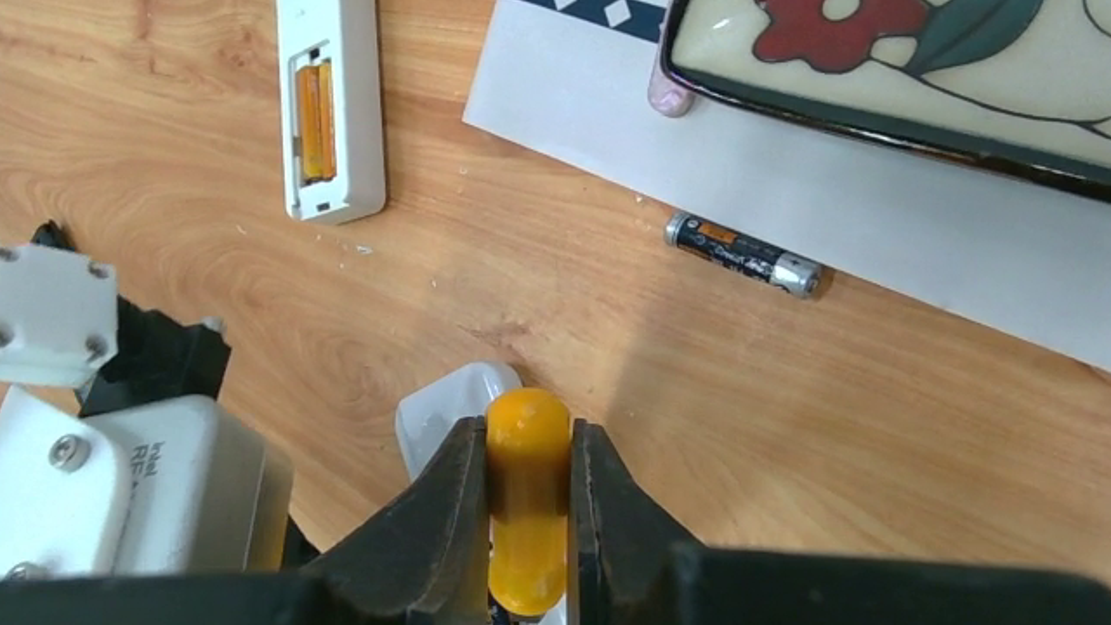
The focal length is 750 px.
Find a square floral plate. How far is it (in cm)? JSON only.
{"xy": [1045, 61], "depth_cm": 15.0}
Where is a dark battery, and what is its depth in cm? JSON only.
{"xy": [745, 254], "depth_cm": 19.4}
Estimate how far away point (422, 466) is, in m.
0.25
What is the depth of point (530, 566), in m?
0.14
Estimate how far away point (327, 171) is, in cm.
27.0
